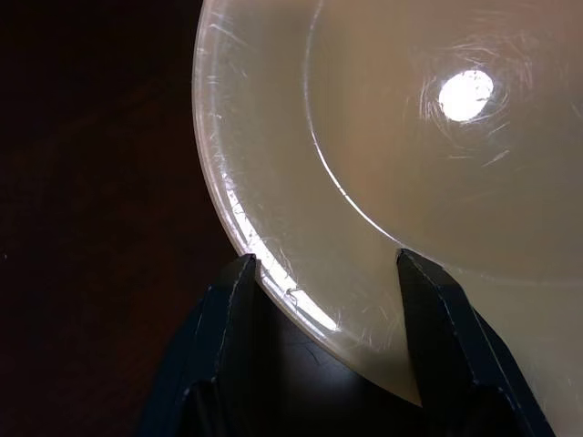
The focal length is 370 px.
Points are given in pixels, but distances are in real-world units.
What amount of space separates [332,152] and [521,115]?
5.9 centimetres

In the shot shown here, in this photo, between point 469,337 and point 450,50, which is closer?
point 469,337

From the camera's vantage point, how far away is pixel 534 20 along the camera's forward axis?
110 mm

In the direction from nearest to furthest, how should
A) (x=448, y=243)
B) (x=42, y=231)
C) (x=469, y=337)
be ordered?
(x=469, y=337) → (x=448, y=243) → (x=42, y=231)

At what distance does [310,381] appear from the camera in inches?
4.73

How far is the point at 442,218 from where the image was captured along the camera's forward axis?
0.103m

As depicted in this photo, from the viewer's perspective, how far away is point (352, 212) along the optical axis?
0.111m

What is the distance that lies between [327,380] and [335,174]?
6.7cm

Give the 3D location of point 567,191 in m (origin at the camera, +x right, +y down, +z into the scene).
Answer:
(0.085, -0.009, 0.115)

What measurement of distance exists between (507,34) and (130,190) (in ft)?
0.467

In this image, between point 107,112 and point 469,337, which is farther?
point 107,112

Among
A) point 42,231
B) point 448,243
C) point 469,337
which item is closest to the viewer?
point 469,337

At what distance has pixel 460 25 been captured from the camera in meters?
0.112

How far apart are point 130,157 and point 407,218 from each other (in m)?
0.113

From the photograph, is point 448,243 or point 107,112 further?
point 107,112

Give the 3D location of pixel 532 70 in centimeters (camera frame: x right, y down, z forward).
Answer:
(7.2, -4.6, 11.2)

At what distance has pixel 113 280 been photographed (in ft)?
0.462

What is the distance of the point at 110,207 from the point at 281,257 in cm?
8.2

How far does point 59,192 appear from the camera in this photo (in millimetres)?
161

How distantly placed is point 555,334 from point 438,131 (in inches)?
2.57

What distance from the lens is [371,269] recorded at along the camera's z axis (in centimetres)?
10.7

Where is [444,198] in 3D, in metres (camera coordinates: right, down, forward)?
(0.043, -0.006, 0.105)

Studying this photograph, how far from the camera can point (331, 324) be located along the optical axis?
0.353 ft
